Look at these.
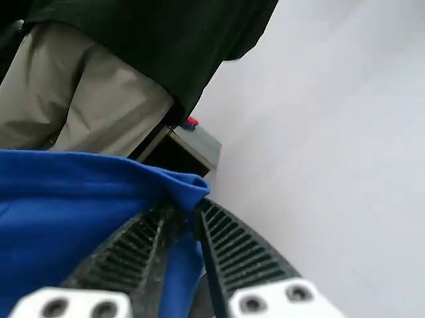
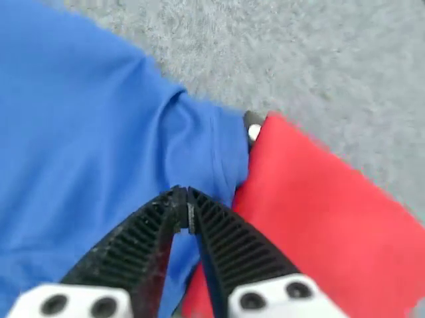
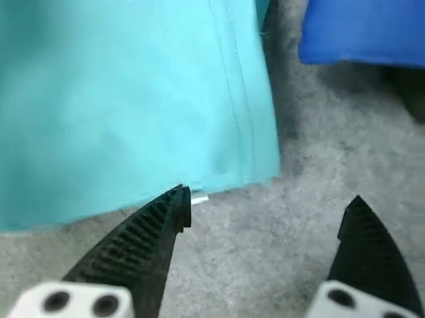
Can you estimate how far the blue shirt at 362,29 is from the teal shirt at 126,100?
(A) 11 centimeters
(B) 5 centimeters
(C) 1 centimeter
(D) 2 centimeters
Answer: A
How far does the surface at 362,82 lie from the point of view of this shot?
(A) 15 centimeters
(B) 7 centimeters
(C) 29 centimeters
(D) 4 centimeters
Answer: A
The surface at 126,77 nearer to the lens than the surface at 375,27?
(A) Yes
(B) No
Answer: B
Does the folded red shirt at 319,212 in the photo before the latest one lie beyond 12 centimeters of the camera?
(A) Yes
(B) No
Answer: A
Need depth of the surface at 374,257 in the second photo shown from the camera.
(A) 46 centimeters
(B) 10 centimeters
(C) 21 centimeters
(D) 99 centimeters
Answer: C
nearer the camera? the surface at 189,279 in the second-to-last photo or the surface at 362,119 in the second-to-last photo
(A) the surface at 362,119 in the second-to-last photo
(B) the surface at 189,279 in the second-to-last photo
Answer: B
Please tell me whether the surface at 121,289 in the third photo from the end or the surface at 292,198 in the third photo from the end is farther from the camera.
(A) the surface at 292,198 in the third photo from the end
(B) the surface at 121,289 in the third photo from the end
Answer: A
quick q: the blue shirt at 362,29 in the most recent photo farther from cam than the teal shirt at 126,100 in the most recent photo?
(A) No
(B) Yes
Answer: A
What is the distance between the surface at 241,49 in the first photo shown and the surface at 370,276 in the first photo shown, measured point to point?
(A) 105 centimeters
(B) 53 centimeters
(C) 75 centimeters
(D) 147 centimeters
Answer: B
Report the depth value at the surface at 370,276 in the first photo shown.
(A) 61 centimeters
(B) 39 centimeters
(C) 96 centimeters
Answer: A
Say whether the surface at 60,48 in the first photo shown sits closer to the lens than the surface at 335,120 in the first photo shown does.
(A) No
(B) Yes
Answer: B
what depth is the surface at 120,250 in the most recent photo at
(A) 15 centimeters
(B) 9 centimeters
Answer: B
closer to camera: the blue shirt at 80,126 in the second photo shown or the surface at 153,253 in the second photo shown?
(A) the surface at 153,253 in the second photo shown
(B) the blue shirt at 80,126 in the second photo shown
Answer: A
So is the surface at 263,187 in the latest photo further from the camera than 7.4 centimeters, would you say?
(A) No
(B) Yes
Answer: B
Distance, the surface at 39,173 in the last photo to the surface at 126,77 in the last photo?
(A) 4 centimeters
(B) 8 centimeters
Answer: B
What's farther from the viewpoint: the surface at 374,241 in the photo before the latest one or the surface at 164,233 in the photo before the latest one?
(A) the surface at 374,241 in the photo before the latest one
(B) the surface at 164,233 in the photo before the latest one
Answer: A
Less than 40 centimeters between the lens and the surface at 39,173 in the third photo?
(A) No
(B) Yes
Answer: B
